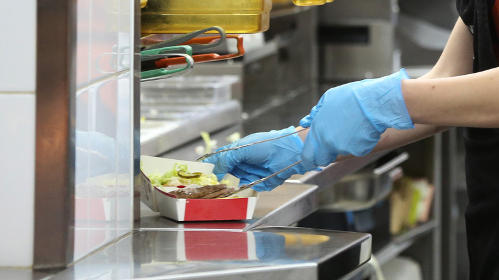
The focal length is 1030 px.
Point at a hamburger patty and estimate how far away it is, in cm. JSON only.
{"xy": [204, 192], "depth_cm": 127.3}
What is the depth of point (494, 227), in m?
1.472
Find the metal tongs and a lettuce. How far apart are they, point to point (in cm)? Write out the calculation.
Metal tongs: pixel (247, 145), depth ≈ 129.9 cm
Lettuce: pixel (179, 180), depth ≈ 132.3 cm
Difference in the image plane ≈ 9.9 cm
Depth difference = 132.3 - 129.9 = 2.4 cm
Total distance = sqrt(difference in the image plane^2 + depth difference^2) = sqrt(9.9^2 + 2.4^2) = 10.2 cm
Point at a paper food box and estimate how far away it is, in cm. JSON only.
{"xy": [192, 205], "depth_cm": 125.3}
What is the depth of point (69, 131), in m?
1.083
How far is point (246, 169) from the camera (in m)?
1.409
